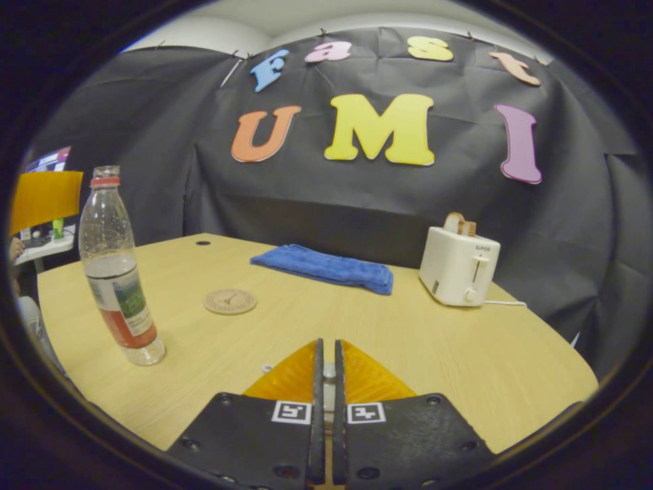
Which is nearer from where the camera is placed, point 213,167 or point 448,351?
point 448,351

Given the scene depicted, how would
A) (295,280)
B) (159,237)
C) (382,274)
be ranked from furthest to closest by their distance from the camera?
1. (159,237)
2. (382,274)
3. (295,280)

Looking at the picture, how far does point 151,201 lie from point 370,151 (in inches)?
38.59

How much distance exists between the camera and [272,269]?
52.9 centimetres

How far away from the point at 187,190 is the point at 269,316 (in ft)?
3.12

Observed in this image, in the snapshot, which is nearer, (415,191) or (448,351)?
(448,351)

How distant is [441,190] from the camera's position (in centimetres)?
55.5

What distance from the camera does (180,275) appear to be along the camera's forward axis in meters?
0.40

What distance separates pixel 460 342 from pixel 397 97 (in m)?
0.81

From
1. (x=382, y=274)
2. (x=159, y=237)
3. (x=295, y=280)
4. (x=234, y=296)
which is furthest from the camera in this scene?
(x=159, y=237)

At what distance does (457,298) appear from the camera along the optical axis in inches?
14.86

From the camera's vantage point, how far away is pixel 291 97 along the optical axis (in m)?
0.73

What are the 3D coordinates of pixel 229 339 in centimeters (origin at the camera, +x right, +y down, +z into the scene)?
(-12.4, 13.5, 23.2)

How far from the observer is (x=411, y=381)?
0.18m

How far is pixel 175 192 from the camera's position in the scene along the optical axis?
851 millimetres

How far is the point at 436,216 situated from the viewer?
1.887 ft

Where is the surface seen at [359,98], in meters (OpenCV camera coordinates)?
(0.115, -0.611, 0.620)

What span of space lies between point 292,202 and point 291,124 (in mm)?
378

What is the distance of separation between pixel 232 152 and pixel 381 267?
32.79 inches

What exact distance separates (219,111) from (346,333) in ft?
4.14

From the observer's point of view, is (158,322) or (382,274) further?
(382,274)

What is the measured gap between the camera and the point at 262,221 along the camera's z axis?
79.6 cm

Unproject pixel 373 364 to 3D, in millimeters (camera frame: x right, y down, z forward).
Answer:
(26, 78, 105)
